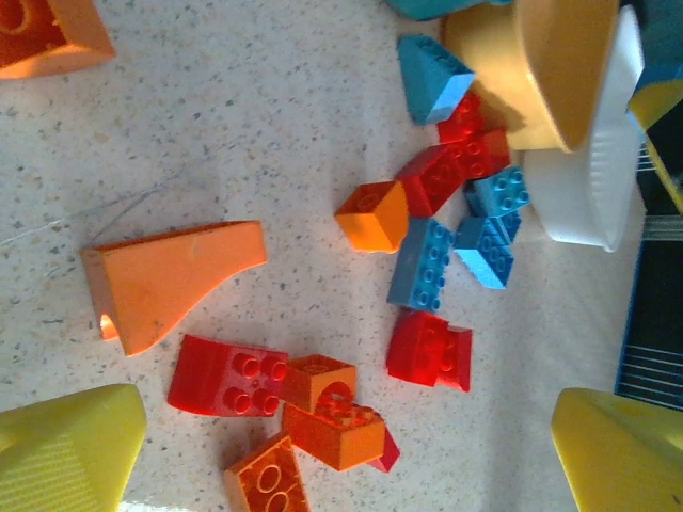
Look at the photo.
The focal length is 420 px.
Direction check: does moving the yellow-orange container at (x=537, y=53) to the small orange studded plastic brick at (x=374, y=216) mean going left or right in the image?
left

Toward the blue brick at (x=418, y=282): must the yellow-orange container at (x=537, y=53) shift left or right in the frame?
left

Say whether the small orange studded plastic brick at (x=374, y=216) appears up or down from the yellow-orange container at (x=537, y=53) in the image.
down

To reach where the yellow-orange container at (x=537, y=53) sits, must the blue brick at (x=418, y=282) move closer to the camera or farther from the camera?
farther

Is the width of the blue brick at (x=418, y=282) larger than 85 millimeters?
Nope.

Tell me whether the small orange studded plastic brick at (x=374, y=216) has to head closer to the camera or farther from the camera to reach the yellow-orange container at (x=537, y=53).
farther

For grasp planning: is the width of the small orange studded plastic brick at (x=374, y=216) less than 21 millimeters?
Nope.

